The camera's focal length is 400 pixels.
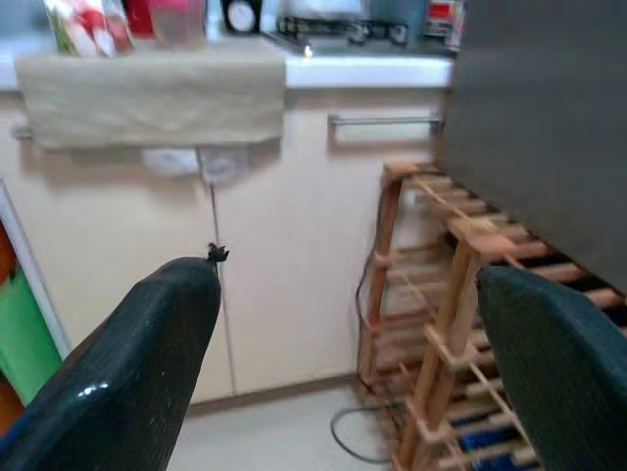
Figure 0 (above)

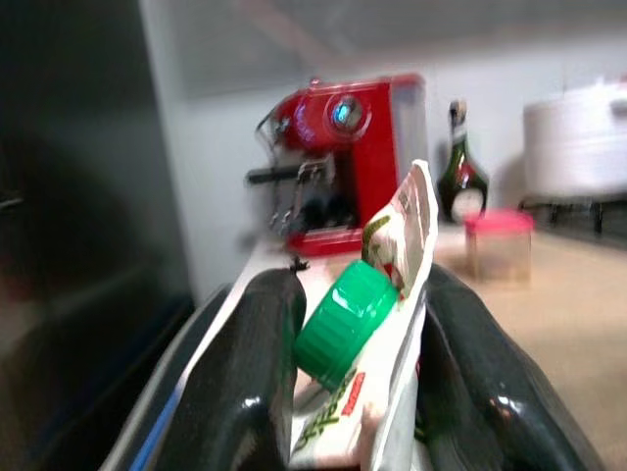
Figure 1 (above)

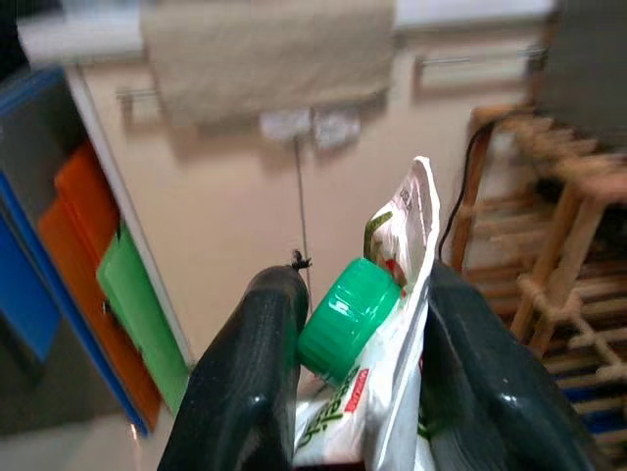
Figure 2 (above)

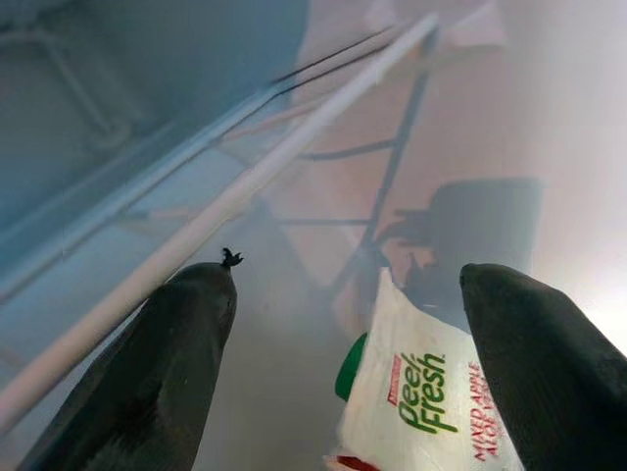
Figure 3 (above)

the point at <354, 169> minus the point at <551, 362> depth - 0.169 metres
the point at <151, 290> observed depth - 0.077 metres
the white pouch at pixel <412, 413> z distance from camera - 0.140 metres
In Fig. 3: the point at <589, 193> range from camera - 0.177 metres
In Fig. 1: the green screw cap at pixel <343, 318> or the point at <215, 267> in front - the green screw cap at pixel <343, 318>
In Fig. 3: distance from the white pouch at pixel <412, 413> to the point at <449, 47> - 0.145 metres
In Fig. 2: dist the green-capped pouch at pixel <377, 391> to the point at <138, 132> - 0.607 metres
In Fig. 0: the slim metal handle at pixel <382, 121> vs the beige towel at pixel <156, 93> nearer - the beige towel
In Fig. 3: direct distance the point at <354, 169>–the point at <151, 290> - 0.173 metres
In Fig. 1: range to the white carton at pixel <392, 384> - 0.067 metres
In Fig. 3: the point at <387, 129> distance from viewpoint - 0.208 metres
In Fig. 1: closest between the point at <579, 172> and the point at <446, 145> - the point at <579, 172>
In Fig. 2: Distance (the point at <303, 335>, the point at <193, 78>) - 0.524 metres
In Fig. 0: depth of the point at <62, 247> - 0.619 metres
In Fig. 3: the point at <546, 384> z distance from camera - 0.067 metres
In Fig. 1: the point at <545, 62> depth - 0.857 metres
